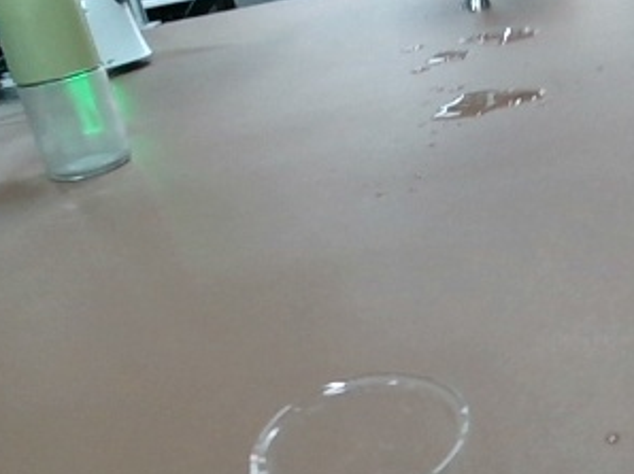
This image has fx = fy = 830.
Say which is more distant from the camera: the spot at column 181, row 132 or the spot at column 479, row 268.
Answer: the spot at column 181, row 132
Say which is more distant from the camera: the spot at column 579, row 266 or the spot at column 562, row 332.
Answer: the spot at column 579, row 266
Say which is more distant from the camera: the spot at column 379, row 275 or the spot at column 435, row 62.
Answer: the spot at column 435, row 62
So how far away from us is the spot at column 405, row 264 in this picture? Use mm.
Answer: 410 mm
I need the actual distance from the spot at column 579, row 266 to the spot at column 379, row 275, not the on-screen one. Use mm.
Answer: 97 mm
